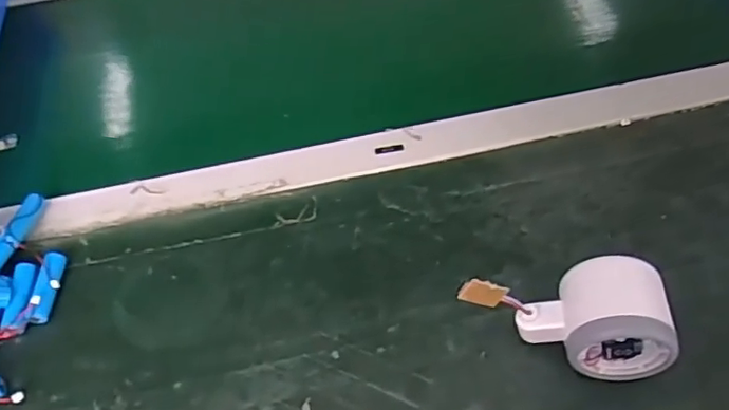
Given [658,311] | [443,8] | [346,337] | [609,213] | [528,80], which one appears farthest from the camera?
[443,8]

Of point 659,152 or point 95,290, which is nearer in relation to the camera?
point 95,290

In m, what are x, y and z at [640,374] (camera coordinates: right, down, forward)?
(0.163, 0.100, 0.372)

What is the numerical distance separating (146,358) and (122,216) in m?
0.12

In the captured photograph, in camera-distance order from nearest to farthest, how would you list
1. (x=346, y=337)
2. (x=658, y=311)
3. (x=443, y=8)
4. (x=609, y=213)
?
1. (x=658, y=311)
2. (x=346, y=337)
3. (x=609, y=213)
4. (x=443, y=8)

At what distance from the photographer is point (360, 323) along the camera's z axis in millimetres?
412

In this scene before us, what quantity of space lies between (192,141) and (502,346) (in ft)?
1.21

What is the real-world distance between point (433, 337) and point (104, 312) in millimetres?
223

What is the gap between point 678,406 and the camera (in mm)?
368

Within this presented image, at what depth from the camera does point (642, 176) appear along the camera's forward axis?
18.70 inches

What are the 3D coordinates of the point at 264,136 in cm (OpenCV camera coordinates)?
(-10.0, -6.8, 63.0)

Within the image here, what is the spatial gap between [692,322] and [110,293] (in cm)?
38.7

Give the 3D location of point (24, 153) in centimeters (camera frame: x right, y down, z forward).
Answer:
(-30.0, -4.5, 55.9)

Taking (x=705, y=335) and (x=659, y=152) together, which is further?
(x=659, y=152)

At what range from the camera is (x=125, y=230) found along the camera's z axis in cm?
47.0

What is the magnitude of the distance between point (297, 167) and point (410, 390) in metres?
0.20

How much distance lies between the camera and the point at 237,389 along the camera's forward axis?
38.8cm

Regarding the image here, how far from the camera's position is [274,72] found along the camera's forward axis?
2.124ft

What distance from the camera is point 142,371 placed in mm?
400

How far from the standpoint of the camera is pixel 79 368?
0.40m

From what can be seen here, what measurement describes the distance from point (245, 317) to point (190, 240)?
0.08m

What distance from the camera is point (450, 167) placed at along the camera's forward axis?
494mm

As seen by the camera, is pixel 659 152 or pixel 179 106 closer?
pixel 659 152
